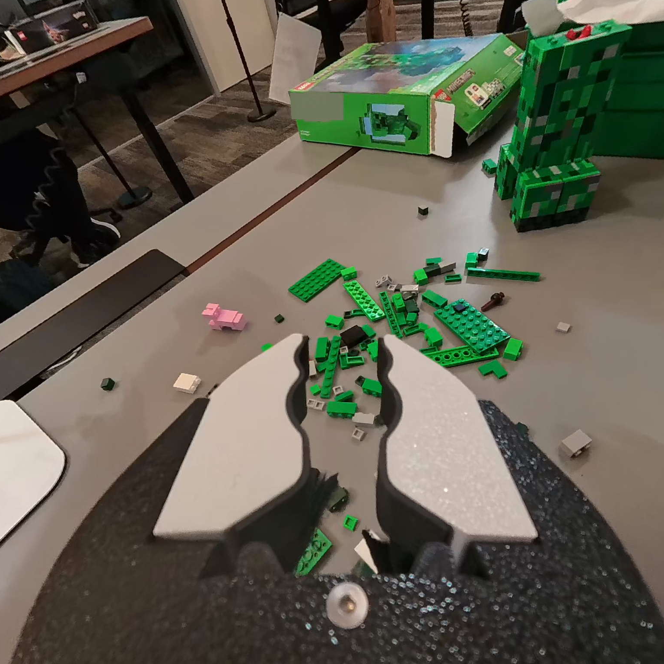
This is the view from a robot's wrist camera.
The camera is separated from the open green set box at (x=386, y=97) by 51.4cm.
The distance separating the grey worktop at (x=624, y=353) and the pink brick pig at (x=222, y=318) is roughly 36.0cm.
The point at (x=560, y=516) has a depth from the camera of 6.1cm.
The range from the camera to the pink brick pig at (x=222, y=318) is 37.4cm.
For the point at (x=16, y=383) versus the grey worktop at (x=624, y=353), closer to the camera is the grey worktop at (x=624, y=353).
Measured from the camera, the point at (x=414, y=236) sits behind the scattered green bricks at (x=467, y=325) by 11.3cm.
